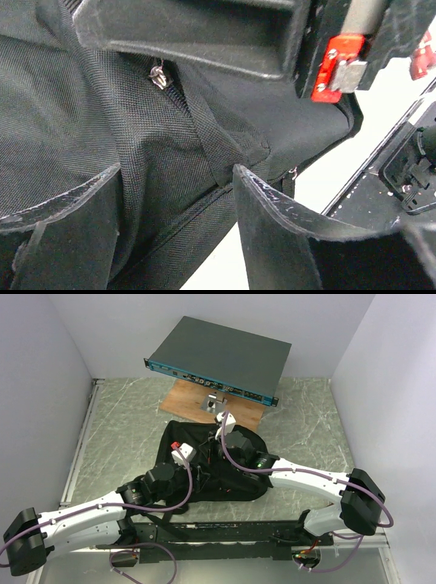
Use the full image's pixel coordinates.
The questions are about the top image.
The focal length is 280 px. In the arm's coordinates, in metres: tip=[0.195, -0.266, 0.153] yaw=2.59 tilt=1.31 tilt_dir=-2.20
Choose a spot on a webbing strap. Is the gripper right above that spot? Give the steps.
Webbing strap: at (208, 136)
Going straight down, the gripper lands at: (179, 170)
Offset right in the image ≈ 0.011 m
Offset up in the image ≈ 0.013 m
Image right, in the arm's axes = (cos(yaw), sin(yaw)) = (cos(2.59), sin(2.59)) = (-0.852, 0.524)
Image up, in the arm's axes = (-sin(yaw), cos(yaw)) = (-0.524, -0.852)
Move = offset right × image right + offset up × image up = 0.011 × (-0.852, 0.524) + 0.013 × (-0.524, -0.852) = (-0.016, -0.005) m
New position = tip + move = (0.195, -0.266) + (-0.016, -0.005) = (0.179, -0.271) m
Distance to move = √((-0.016)² + (-0.005)²) = 0.017 m
Lined up (within 0.02 m)? 0.017 < 0.02, so yes
